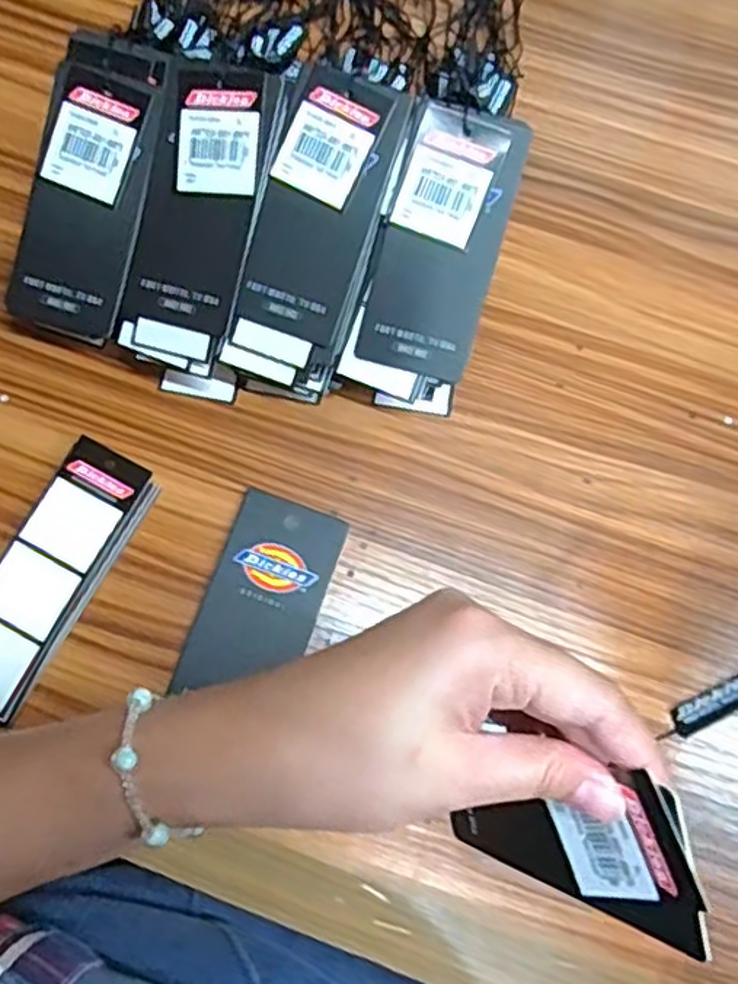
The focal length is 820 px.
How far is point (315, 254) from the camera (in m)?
0.346
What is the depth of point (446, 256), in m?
0.348
